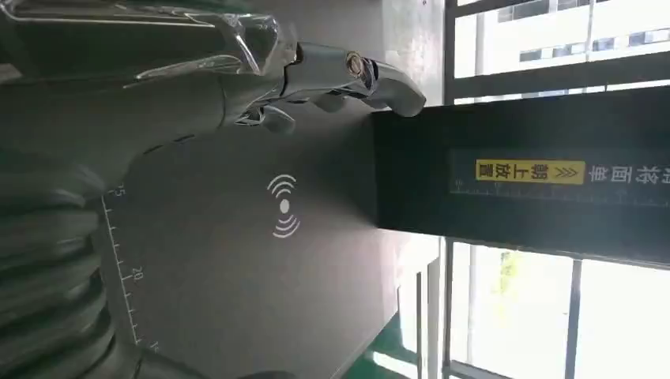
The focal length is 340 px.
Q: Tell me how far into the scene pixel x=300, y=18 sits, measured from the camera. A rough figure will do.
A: about 28 centimetres
